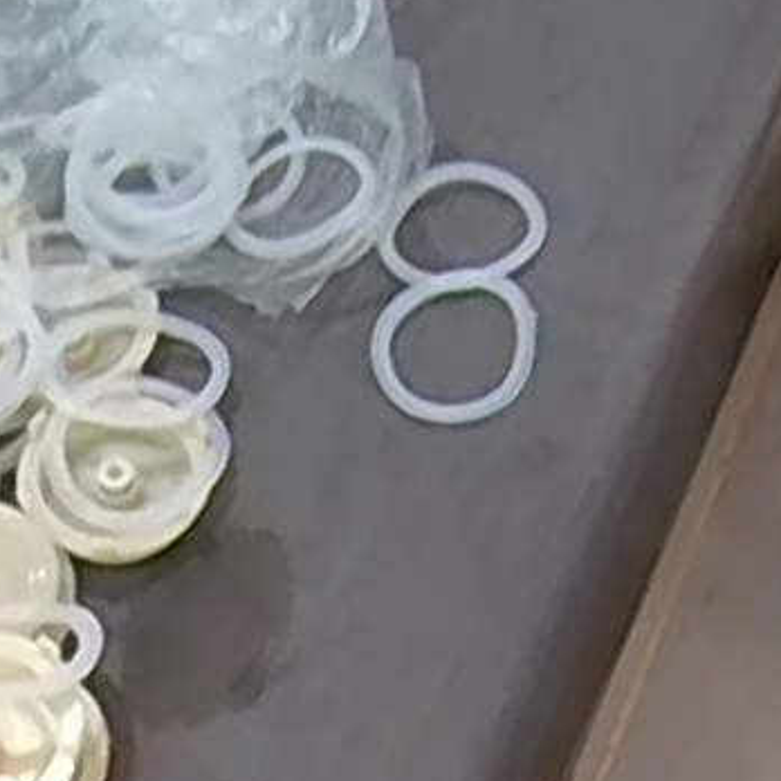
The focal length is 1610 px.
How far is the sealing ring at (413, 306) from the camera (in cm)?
54.8
